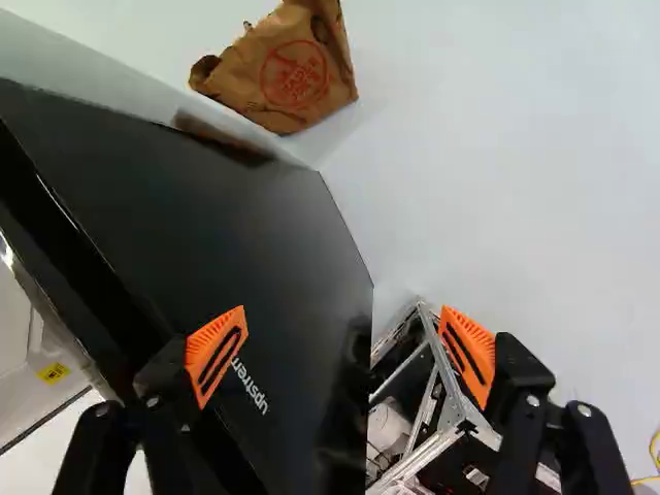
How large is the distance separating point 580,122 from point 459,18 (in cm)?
47.9

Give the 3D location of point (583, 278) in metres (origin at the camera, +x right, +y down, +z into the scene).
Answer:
(0.840, 0.071, 0.836)

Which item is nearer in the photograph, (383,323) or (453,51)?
(453,51)

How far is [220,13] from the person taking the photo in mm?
809

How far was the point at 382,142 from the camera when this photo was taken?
0.828 metres

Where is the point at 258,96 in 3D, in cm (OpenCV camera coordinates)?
(-21.7, -43.1, 65.4)

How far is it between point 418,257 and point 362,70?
2.112 feet

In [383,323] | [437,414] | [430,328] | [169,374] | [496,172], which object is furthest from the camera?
[383,323]

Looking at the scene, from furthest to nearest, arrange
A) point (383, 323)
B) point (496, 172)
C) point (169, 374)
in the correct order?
point (383, 323)
point (496, 172)
point (169, 374)

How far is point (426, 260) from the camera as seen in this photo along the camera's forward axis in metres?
0.895

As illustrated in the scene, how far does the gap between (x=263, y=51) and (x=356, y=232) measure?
1.867 ft

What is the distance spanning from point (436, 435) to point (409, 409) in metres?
0.214

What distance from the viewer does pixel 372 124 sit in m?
0.818

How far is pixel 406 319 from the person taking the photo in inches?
35.33

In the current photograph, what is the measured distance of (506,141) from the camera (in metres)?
0.771

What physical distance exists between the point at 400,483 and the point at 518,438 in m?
0.496

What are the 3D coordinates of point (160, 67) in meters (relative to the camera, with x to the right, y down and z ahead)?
(-0.662, -0.705, 0.890)

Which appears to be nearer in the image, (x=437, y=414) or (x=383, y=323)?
(x=437, y=414)

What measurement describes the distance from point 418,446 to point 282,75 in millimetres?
896

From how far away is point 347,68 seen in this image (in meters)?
0.675

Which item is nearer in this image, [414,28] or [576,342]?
[414,28]

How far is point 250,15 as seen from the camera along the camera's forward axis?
799 millimetres

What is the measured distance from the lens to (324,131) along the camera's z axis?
0.850 meters
